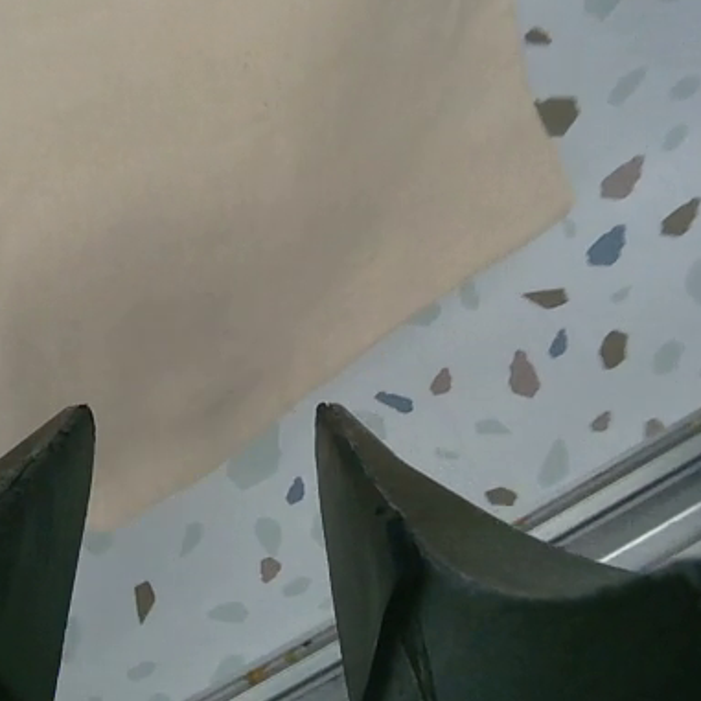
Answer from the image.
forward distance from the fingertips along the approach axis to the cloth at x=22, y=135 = 7 cm
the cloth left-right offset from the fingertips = Left by 5 cm
